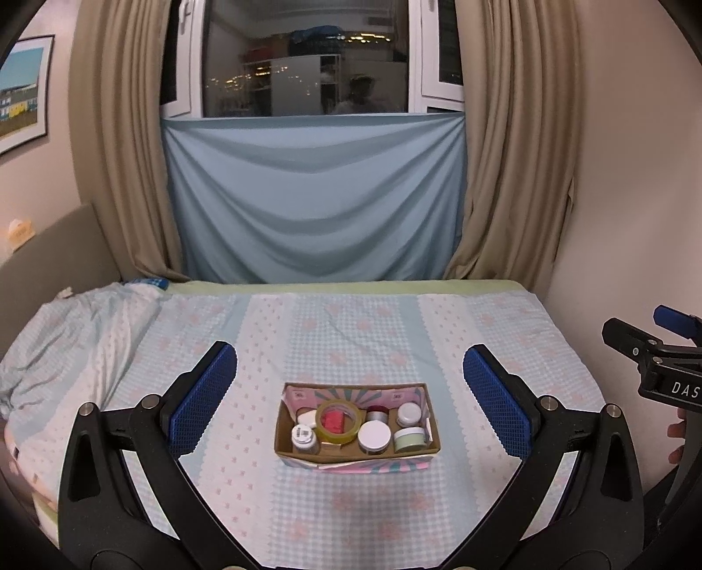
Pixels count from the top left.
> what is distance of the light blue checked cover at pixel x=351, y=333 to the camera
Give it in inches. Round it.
32
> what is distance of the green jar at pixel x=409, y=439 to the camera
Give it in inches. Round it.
18
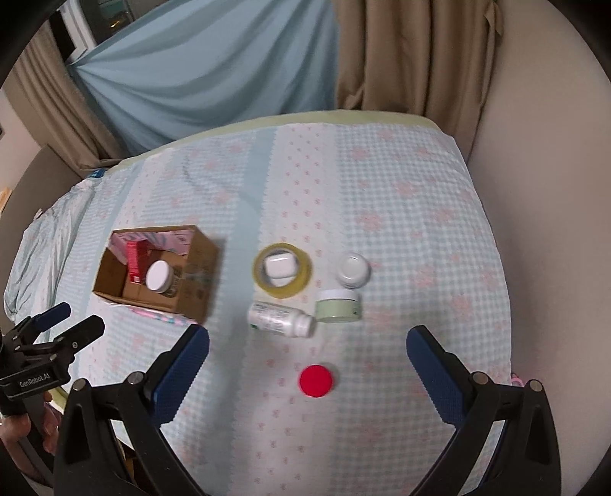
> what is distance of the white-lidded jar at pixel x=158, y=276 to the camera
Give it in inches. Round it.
16
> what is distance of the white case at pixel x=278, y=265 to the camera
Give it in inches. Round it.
16
